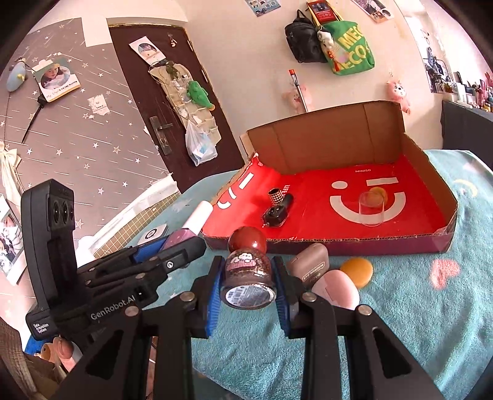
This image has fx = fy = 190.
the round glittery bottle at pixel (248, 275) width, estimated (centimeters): 2.7
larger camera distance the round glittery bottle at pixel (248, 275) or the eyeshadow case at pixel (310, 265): eyeshadow case
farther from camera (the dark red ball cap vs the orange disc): orange disc
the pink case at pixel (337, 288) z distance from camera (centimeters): 14.8
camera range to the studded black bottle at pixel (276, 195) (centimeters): 33.9
